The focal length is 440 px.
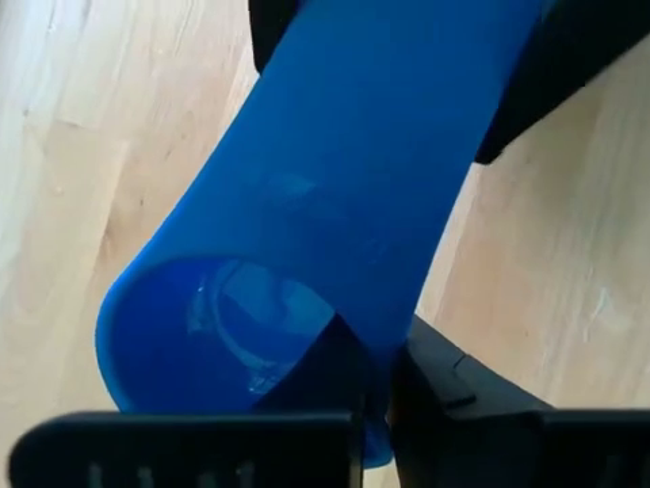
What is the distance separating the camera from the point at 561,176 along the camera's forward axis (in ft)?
0.731

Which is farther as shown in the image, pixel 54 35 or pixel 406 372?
pixel 54 35

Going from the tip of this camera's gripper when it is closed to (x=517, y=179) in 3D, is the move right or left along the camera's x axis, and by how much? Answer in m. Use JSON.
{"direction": "right", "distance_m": 0.088}

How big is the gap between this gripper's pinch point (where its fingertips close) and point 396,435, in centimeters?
3.2

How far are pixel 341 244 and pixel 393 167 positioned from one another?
0.050 ft

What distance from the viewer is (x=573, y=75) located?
0.237ft

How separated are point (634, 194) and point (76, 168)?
11.71 inches

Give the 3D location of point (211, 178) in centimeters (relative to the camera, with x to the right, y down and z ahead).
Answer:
(-1.9, -1.1, 7.4)

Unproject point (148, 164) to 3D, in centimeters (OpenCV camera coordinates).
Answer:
(-9.7, -4.3, 24.1)

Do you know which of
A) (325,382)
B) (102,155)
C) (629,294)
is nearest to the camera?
(325,382)

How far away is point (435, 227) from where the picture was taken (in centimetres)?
7.4

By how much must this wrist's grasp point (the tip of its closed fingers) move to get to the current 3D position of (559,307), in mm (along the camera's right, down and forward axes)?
(109, 12, 112)

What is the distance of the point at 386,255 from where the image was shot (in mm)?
74

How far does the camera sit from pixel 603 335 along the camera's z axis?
220mm

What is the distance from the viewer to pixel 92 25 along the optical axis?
0.245 m

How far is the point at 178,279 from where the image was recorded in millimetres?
99

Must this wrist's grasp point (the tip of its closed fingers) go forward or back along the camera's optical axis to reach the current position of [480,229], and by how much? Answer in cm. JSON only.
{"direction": "forward", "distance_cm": 11.7}

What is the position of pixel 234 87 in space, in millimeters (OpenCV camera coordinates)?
(-49, -84, 238)

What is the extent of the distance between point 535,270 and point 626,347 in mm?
60

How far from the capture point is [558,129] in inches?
8.78

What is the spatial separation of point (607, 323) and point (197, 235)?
8.77 inches

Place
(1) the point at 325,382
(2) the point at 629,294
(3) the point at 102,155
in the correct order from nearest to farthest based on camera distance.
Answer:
(1) the point at 325,382 → (2) the point at 629,294 → (3) the point at 102,155

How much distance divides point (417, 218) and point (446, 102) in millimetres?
19

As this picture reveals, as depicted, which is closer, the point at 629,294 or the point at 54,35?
the point at 629,294

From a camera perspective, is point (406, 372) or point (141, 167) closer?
point (406, 372)

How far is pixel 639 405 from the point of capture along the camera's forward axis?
0.714ft

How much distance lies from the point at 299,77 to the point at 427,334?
51 mm
